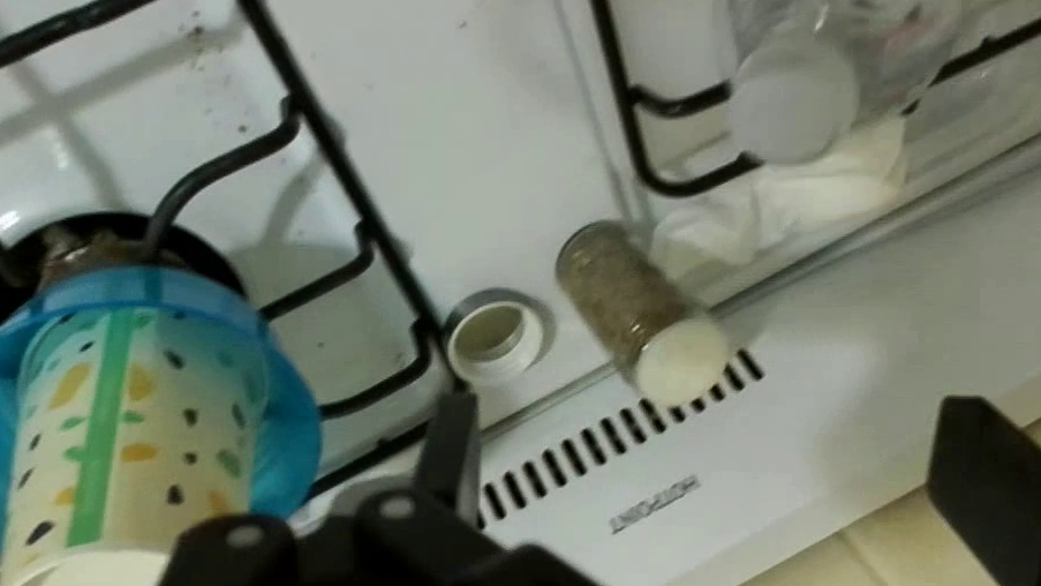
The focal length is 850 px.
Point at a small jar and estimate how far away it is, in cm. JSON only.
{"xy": [623, 298], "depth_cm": 34.2}
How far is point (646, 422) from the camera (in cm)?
41.4
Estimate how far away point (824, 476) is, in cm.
38.9
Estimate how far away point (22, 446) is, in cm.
23.9
